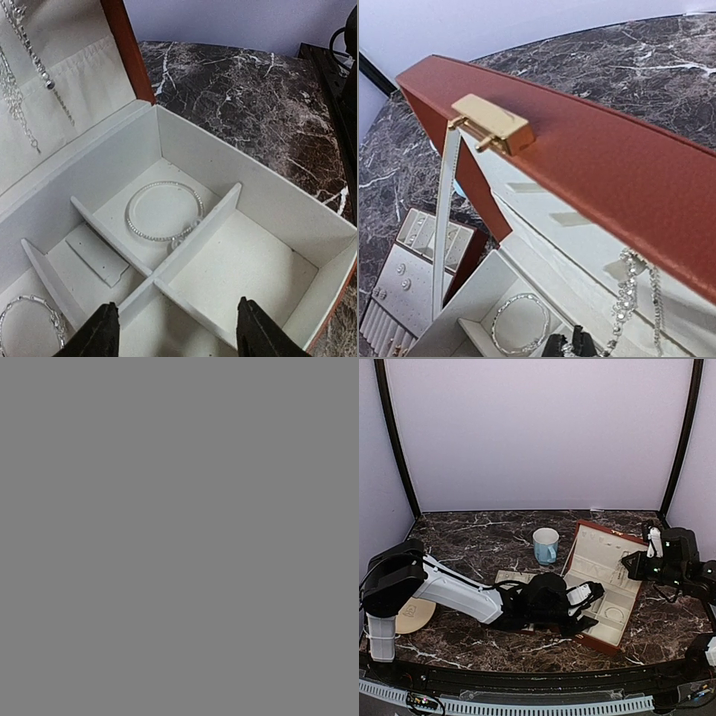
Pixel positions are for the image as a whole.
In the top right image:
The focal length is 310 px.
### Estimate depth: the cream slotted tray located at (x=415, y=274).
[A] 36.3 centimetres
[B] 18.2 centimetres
[A] 36.3 centimetres

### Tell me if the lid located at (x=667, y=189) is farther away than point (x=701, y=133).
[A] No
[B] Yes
[A] No

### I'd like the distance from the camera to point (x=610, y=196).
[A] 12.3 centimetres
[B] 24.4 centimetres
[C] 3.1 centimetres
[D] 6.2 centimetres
[D] 6.2 centimetres

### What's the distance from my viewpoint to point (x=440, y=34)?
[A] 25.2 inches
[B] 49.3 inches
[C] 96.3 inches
[A] 25.2 inches

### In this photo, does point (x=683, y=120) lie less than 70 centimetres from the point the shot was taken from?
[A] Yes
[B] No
[A] Yes

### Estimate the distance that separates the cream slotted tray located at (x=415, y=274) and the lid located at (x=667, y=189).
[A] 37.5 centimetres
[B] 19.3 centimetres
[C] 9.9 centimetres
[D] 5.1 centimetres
[A] 37.5 centimetres

